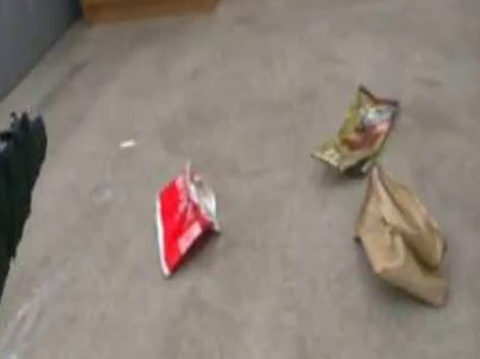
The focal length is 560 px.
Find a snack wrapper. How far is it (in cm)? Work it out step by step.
Location: (356, 146)
Endpoints: (344, 122), (382, 146)
Span in pixels = sqrt((382 - 344)^2 + (146 - 122)^2) = 45 px
True span: about 7.2 cm
Depth = focal length * true span / span in pixels = 560 * 7.2 / 45 = 89.6 cm
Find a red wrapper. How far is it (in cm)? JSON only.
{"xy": [186, 220], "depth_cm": 81.4}
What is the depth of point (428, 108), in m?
0.948
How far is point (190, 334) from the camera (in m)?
0.702
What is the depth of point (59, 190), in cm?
102.2
